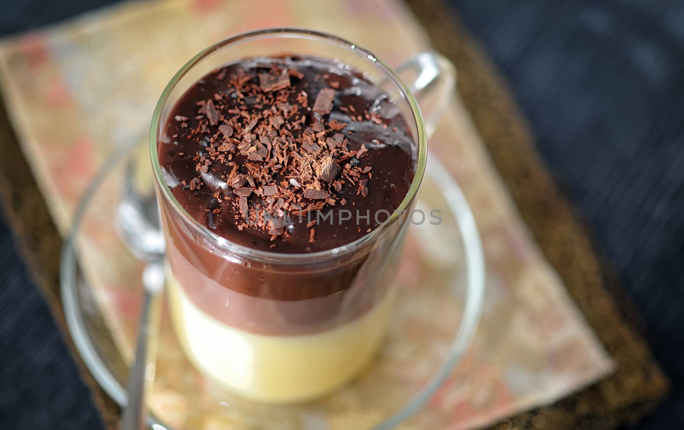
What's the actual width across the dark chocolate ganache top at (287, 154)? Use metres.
0.072 metres

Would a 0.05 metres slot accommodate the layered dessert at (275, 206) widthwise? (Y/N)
N

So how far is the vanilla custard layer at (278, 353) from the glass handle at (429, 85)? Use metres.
0.102 metres

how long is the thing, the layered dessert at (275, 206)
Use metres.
0.097 metres

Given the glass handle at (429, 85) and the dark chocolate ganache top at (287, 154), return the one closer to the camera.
the dark chocolate ganache top

